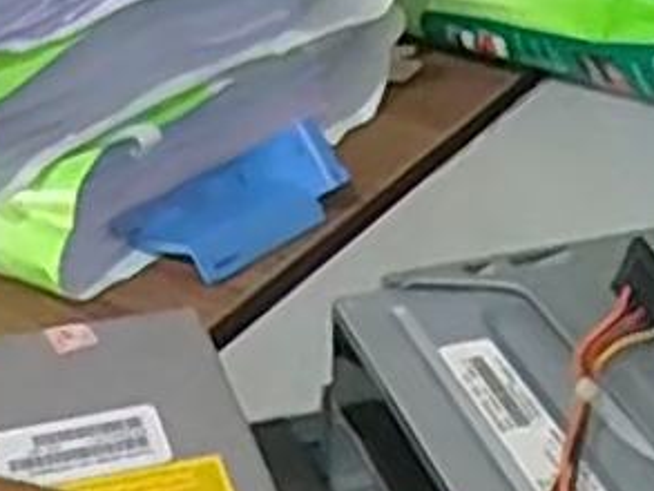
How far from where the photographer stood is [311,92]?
734 millimetres

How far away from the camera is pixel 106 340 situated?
40.7 cm

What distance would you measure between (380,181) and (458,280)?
0.252 m

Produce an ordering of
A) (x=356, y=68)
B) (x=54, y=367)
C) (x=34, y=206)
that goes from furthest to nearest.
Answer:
(x=356, y=68) → (x=34, y=206) → (x=54, y=367)

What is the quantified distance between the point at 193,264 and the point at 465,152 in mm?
170

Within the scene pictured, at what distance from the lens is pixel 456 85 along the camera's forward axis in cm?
79.4

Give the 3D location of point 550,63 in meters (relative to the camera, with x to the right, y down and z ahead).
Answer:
(0.117, -0.096, 0.766)

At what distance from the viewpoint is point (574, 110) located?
0.744 meters

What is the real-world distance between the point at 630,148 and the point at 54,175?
0.291 metres

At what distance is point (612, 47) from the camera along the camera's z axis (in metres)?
0.720

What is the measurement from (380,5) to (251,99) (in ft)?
0.258

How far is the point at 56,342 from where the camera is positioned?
0.408 metres

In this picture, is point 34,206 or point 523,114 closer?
point 34,206

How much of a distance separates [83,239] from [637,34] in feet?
0.960

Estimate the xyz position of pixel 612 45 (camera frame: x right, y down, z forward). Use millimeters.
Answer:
(141, -99, 720)

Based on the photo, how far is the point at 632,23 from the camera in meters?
0.717

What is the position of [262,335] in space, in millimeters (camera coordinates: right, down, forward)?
(-26, 36, 579)

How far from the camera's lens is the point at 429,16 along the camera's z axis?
0.798 metres

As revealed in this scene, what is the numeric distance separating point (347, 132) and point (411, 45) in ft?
0.337

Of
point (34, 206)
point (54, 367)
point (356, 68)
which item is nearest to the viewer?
point (54, 367)

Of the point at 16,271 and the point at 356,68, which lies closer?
the point at 16,271

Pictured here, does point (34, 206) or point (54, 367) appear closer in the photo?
point (54, 367)

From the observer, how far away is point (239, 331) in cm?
57.3
